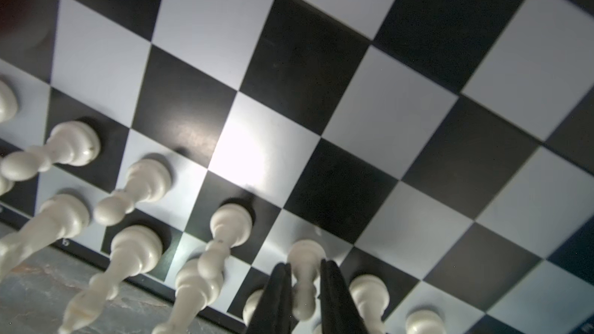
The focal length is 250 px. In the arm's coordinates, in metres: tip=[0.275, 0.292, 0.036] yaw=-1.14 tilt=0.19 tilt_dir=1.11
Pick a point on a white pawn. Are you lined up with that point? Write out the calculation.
White pawn: at (305, 257)
Where the gripper would land: (301, 274)
Offset right in the image ~ 0.002 m
Offset up in the image ~ 0.006 m
Image right, in the arm's axes = (cos(yaw), sin(yaw)) = (cos(-1.14), sin(-1.14)) = (0.418, -0.909)
Image up, in the arm's axes = (-sin(yaw), cos(yaw)) = (0.909, 0.418)
Move = offset right * image right + offset up * image up = 0.002 * (0.418, -0.909) + 0.006 * (0.909, 0.418) = (0.006, 0.001) m
Goal = tip + move = (0.275, 0.292) + (0.006, 0.001) = (0.281, 0.293) m
Length of the move = sqrt(0.006**2 + 0.001**2) = 0.006 m
Lined up (within 0.02 m)? 0.006 < 0.02, so yes
